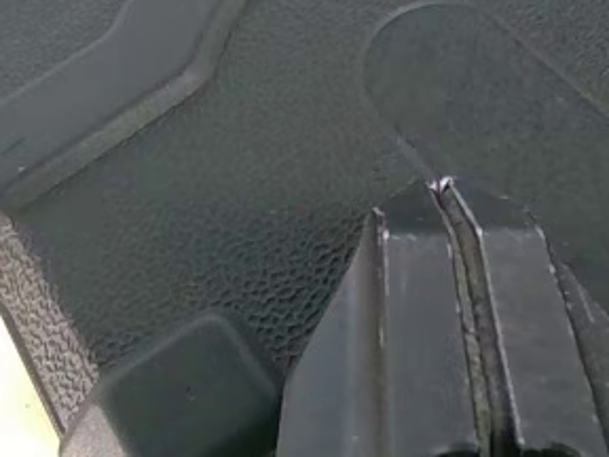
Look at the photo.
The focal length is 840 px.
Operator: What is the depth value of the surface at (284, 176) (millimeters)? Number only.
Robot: 118
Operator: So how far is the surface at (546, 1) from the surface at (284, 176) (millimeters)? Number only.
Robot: 47
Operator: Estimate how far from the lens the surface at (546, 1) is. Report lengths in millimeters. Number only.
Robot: 120
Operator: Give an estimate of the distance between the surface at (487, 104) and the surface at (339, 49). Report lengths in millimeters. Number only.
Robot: 24
